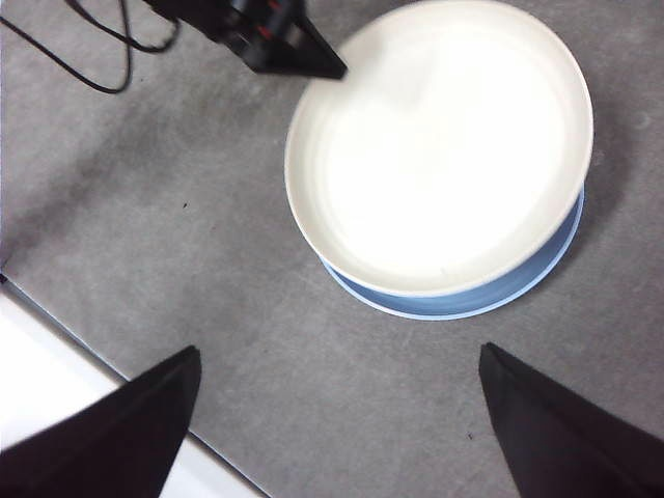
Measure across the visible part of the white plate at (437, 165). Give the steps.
Actual size ≈ 19.9 cm
Edge pixels: (286, 147), (590, 147)
Apparent size = 590 − 286 = 304 px
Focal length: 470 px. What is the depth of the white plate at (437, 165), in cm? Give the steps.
Distance = focal length × actual size ÷ apparent size = 470 × 19.9 ÷ 304 = 30.8 cm
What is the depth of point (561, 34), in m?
0.387
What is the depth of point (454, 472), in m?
0.301
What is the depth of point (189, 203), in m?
0.434
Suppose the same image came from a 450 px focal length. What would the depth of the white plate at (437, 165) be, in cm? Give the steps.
Distance = focal length × actual size ÷ apparent size = 450 × 19.9 ÷ 304 = 29.5 cm
